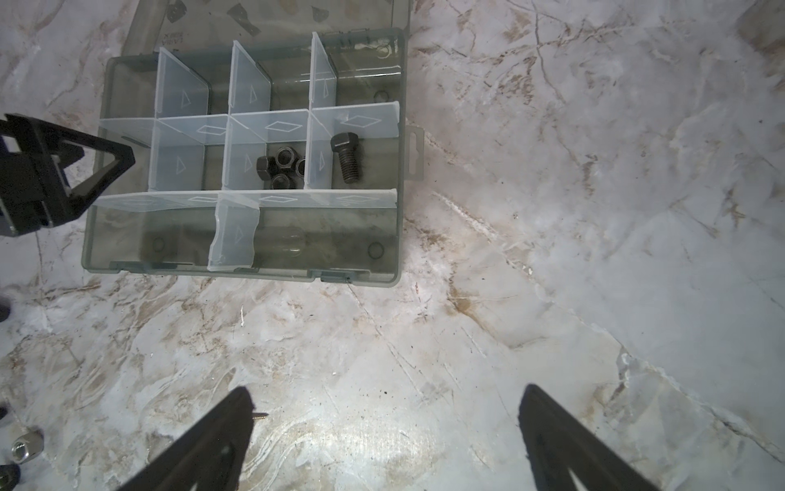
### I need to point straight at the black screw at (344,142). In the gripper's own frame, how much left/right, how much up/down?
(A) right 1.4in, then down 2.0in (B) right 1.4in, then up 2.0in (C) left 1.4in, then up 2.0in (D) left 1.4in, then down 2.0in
C

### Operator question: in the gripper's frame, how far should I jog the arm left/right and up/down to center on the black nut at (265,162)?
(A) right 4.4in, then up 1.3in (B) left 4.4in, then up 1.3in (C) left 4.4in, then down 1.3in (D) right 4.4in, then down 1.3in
B

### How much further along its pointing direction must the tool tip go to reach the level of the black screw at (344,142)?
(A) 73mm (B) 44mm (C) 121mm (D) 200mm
D

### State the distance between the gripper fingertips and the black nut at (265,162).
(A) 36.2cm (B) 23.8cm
B

